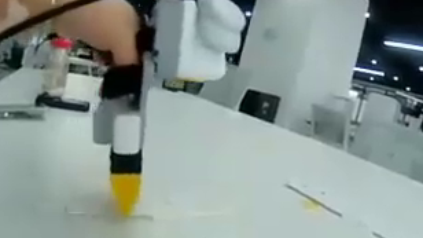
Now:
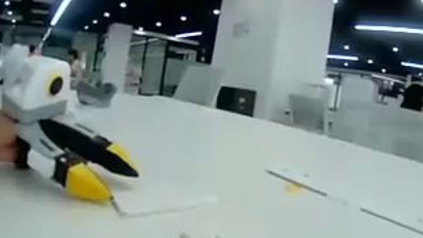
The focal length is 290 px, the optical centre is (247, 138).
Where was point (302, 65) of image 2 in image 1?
[329, 76]
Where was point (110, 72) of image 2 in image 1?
hidden
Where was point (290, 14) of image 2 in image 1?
[321, 24]
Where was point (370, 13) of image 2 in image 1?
[399, 29]
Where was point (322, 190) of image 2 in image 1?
[338, 209]
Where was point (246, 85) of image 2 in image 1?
[271, 91]
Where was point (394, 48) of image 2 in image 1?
[421, 68]
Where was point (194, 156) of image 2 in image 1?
[216, 161]
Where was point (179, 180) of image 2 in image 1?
[201, 186]
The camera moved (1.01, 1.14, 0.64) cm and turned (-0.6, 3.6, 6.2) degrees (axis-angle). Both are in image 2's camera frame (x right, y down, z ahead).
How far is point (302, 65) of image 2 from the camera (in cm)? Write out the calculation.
In image 1: (329, 76)
Lens distortion: small
Corrected for the turn = (329, 76) rotated by (0.6, -3.6, -6.2) degrees = (303, 66)
Shift in x = 303 - 302 = 1 px, too small to triangulate
Depth by eye ≈ 281.7 cm
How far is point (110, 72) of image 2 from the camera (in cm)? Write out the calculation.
In image 1: hidden, so can't triangulate
Depth by eye ≈ 489.1 cm
